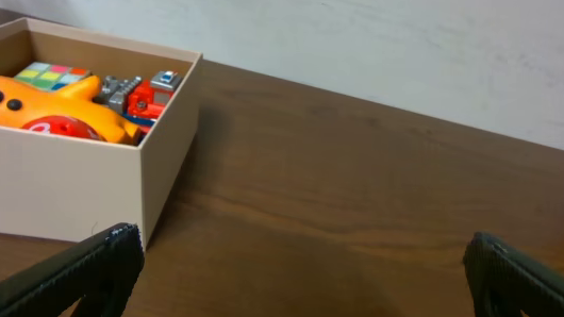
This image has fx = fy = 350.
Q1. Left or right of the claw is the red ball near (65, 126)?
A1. left

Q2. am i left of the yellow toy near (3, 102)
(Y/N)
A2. N.

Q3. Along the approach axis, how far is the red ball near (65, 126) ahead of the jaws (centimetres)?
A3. 15.2

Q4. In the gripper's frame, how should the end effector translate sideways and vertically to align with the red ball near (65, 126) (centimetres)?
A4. 17.0 to the left, 2.9 down

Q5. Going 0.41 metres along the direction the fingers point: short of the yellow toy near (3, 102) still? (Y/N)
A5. N.

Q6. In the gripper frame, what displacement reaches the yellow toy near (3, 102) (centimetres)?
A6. 23.5 to the left, 2.2 down, 18.1 forward

